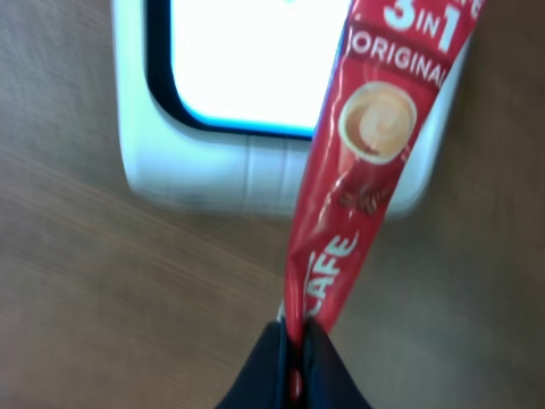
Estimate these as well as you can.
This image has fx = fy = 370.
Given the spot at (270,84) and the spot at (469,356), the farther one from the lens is the spot at (469,356).
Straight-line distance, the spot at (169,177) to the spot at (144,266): 73 millimeters.
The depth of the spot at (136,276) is 161 millimeters.
